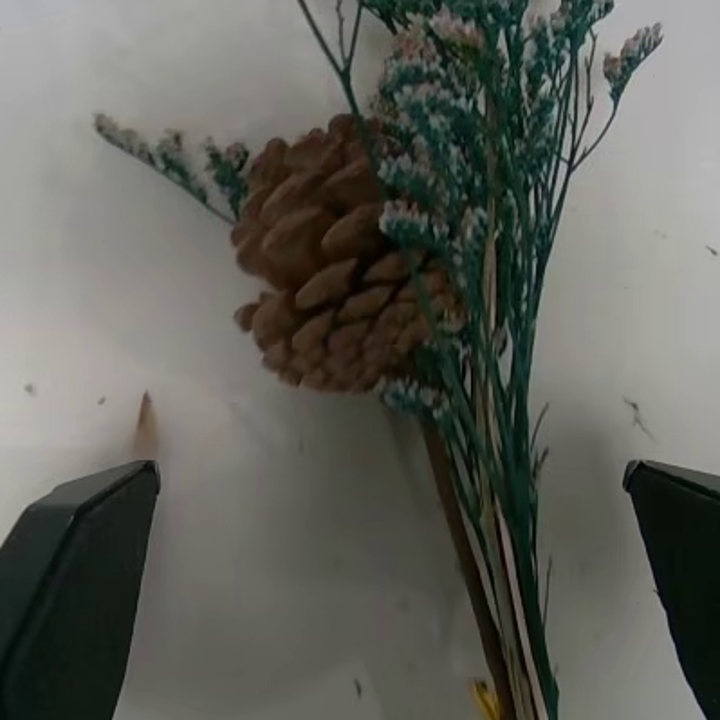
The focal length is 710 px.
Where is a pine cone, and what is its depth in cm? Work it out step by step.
Location: (332, 249)
Endpoints: (235, 315), (378, 230)
Apparent size = √((378 − 235)² + (315 − 230)²) = 166 px
Actual size ≈ 2.4 cm
Distance = focal length × actual size / apparent size = 710 × 2.4 / 166 = 10.3 cm
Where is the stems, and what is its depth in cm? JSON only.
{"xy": [482, 542], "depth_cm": 10.7}
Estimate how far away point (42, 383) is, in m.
0.114
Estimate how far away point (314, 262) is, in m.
0.099
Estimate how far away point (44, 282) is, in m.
0.118
